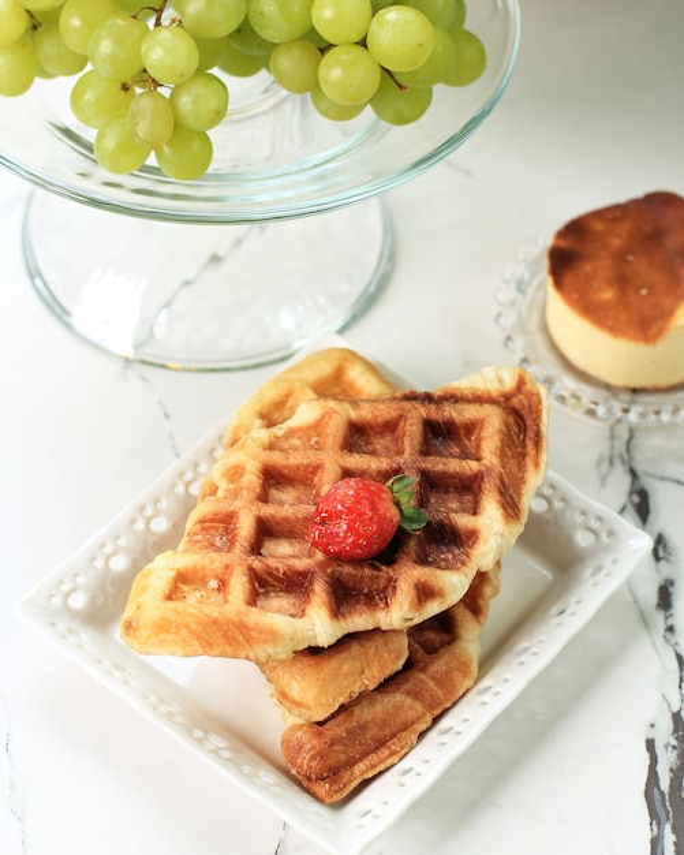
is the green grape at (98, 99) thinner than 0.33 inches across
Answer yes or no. no
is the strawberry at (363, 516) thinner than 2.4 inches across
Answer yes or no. yes
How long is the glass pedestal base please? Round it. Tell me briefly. Approximately 6 inches.
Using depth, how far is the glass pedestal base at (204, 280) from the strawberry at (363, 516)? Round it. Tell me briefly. It's about 8 inches.
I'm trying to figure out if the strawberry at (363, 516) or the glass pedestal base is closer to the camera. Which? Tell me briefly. Looks like the strawberry.
